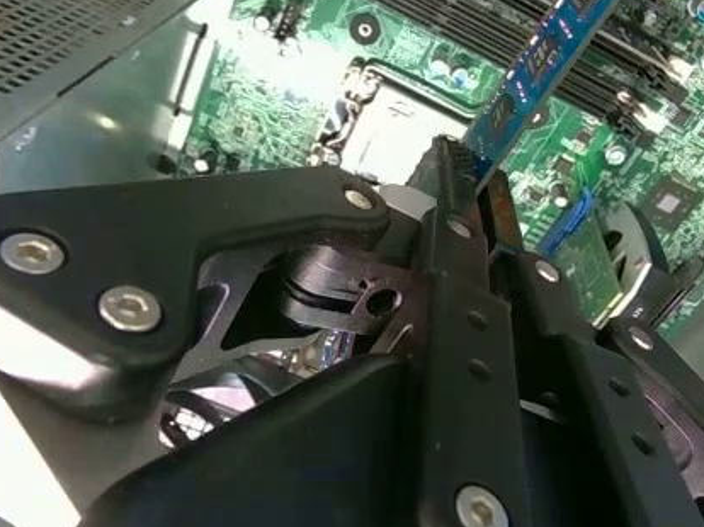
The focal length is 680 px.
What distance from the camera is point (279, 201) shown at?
10.6 cm

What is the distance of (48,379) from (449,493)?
4.3 cm

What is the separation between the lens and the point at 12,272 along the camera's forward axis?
7.3 cm

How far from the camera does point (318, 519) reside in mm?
67

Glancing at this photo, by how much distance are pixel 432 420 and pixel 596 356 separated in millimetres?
38

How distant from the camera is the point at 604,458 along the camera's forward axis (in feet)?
0.265

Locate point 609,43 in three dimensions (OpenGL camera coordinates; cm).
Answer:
(9.4, 8.1, -23.5)

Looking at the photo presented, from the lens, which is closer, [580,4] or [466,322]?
[466,322]

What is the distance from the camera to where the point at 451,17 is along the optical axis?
0.796ft

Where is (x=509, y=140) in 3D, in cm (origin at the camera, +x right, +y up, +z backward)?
(3.7, 2.9, -15.4)

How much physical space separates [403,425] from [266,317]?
1.61 inches

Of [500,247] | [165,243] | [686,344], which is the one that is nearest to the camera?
[165,243]

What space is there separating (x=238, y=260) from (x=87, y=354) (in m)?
0.031

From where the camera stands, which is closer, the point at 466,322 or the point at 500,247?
the point at 466,322

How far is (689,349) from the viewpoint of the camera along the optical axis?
0.307 meters

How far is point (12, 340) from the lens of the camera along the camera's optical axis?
7.2 cm

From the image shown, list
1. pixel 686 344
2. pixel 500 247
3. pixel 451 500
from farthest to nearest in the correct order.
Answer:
pixel 686 344, pixel 500 247, pixel 451 500

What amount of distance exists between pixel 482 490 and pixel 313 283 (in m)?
0.054

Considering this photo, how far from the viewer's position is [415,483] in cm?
6.7

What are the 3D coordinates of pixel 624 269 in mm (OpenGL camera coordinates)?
(97, -2, -231)

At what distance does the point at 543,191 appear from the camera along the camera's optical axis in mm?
283

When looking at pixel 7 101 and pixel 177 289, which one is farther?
pixel 7 101
